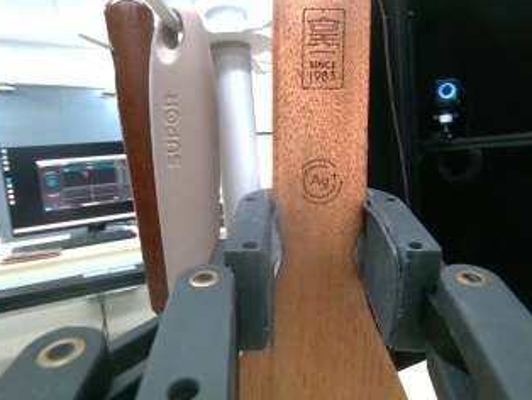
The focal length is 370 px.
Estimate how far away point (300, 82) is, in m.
0.097
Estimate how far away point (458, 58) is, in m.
1.252
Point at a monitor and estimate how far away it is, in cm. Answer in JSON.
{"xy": [66, 192], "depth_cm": 152.0}
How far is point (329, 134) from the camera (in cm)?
9.9
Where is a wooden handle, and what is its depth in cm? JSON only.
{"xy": [129, 16], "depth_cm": 12.5}
